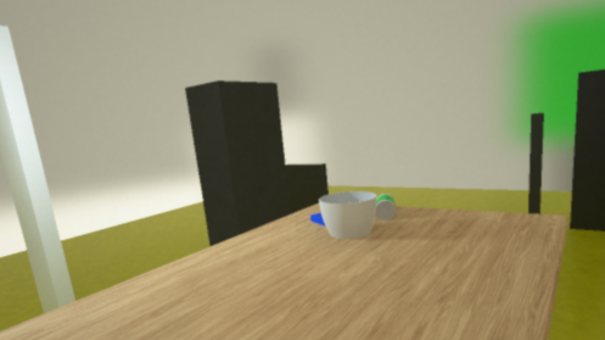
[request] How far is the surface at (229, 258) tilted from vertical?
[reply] 90°
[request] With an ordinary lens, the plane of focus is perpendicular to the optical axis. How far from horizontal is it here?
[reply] 83°
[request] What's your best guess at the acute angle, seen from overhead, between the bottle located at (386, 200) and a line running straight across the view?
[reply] 79°
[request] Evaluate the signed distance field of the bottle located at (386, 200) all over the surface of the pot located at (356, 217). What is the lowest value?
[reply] 1.9 inches
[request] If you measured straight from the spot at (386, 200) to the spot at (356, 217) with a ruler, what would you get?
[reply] 6.7 inches
